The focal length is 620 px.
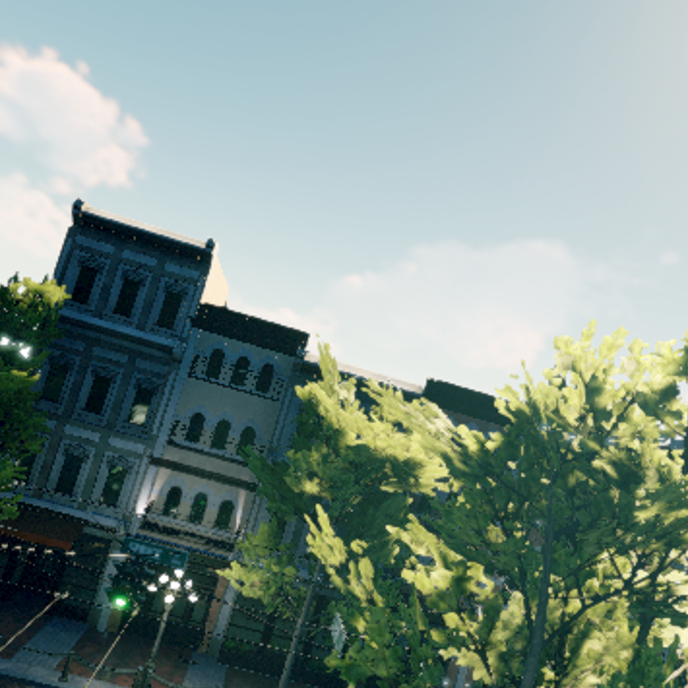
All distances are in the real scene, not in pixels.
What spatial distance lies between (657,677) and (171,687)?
17595 mm

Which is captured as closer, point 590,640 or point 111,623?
point 590,640

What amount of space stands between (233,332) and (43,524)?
9.25 meters

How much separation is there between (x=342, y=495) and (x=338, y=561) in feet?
30.6

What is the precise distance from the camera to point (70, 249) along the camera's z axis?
23.1 m

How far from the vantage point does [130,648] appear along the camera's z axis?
68.5 feet

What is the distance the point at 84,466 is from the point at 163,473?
9.24ft

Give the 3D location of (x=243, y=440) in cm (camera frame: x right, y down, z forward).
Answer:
(-383, 375, 2346)

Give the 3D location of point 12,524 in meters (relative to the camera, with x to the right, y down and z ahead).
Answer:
(-10.99, 6.04, 20.47)

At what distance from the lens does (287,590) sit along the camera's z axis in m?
18.3

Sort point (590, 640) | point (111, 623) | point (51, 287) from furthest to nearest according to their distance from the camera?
point (111, 623) > point (51, 287) > point (590, 640)

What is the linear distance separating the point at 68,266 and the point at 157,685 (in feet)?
48.4

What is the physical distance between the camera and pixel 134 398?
76.3ft

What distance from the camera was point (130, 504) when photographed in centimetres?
2236

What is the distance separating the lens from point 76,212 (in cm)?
2290

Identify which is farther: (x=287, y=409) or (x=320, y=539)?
(x=287, y=409)

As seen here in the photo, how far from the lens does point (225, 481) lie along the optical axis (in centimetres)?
2301

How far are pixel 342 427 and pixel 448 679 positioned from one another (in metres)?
12.4

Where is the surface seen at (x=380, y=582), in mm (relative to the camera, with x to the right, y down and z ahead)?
(1109, 7272, 18549)

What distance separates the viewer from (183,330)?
23.2m

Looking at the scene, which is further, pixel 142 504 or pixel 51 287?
pixel 142 504

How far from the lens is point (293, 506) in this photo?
1975cm

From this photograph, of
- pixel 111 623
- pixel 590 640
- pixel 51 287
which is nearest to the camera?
pixel 590 640
